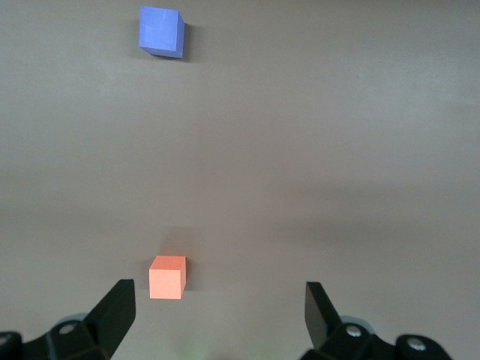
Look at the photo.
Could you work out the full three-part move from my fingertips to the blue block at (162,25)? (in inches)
4.4in to the left, 10.6in up and 12.8in forward in the gripper frame.
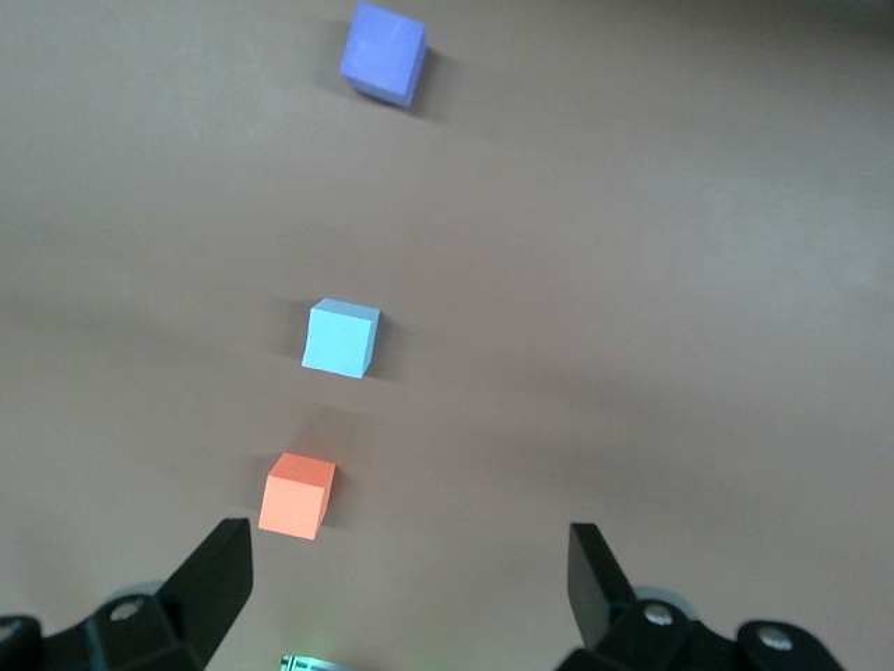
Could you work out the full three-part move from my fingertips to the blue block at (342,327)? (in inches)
3.5in to the left, 1.1in up and 14.2in forward in the gripper frame.
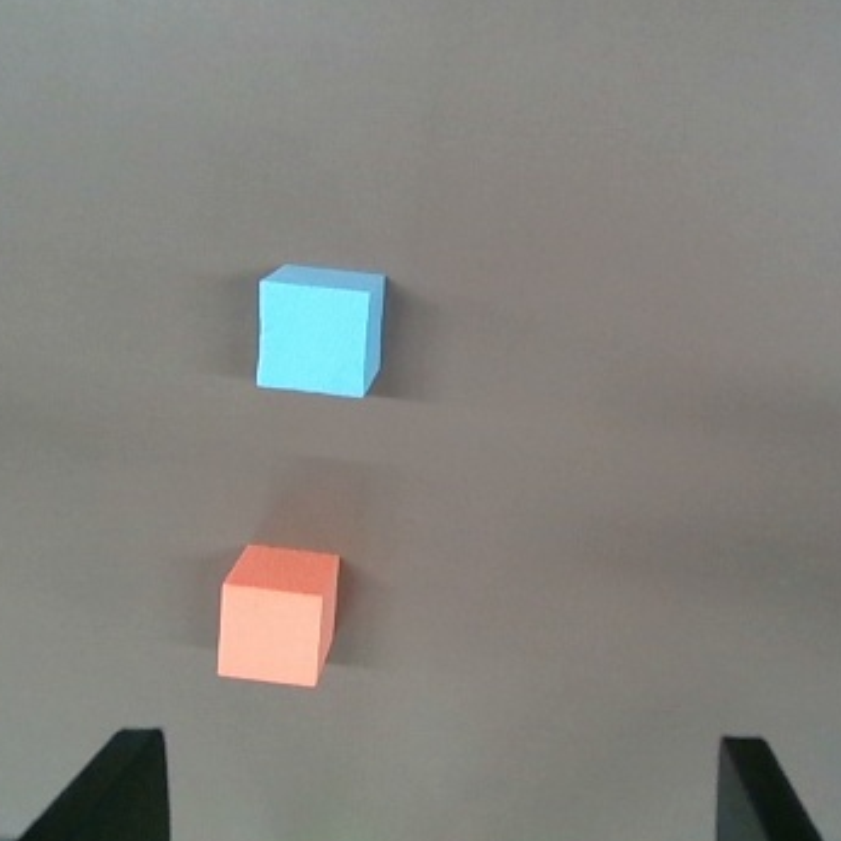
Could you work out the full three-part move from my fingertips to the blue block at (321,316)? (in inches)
3.5in to the left, 2.9in up and 13.8in forward in the gripper frame.
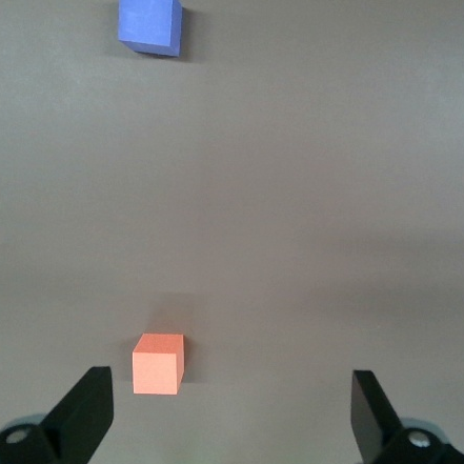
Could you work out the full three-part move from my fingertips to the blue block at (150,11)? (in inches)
4.4in to the left, 10.6in up and 12.8in forward in the gripper frame.
